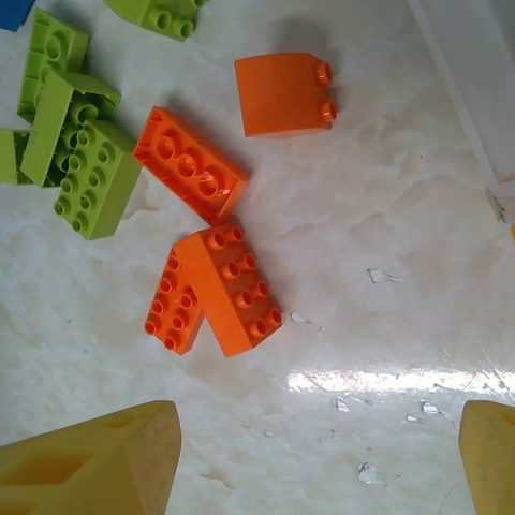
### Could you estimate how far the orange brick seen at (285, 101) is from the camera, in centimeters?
approximately 17.8 centimeters

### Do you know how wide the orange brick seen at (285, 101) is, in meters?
approximately 0.039 meters

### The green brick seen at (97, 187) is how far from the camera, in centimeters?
approximately 23.2 centimeters

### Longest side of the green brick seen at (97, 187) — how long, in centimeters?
approximately 6.7 centimeters

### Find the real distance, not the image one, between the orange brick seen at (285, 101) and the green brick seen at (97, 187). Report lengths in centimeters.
approximately 12.5 centimeters

